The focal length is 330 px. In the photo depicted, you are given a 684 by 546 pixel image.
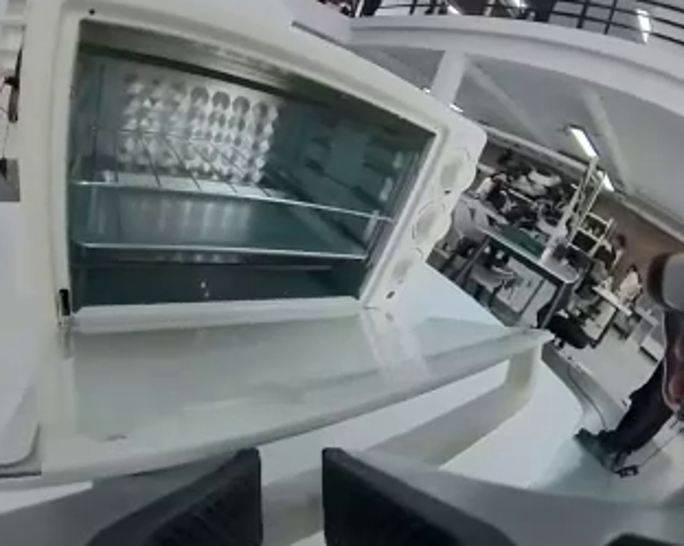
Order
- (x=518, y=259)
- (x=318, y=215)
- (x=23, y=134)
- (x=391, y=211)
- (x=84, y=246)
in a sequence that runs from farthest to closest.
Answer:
(x=518, y=259) > (x=318, y=215) > (x=391, y=211) > (x=84, y=246) > (x=23, y=134)

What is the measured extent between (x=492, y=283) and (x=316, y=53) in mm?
2155

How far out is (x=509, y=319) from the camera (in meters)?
3.15

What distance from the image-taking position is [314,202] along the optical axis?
1.542 feet

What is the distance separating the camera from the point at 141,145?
0.37 meters

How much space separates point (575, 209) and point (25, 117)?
12.847ft

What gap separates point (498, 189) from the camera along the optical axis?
3.73 m

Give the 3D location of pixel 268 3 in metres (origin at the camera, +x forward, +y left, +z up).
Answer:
(3.099, 0.710, 3.052)

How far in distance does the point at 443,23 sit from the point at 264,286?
188.06 inches

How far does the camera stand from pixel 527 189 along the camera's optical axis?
325.9 cm

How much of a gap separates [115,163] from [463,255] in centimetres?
218.9

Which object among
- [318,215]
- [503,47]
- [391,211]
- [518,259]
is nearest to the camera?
[391,211]

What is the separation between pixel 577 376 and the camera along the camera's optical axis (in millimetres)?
2762

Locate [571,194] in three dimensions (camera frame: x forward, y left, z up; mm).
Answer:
(2981, -2256, 781)

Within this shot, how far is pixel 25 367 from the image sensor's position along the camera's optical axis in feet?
0.57

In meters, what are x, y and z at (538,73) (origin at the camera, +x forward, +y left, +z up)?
(3.242, -2.245, 2.219)

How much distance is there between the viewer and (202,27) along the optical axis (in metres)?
0.16

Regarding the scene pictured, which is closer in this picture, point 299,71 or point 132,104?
point 299,71

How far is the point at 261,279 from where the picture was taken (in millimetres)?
354

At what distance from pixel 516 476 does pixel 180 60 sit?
49.1 centimetres

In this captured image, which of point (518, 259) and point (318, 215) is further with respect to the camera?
point (518, 259)

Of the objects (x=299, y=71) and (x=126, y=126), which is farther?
(x=126, y=126)

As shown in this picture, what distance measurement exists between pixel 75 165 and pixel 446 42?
481.2 cm
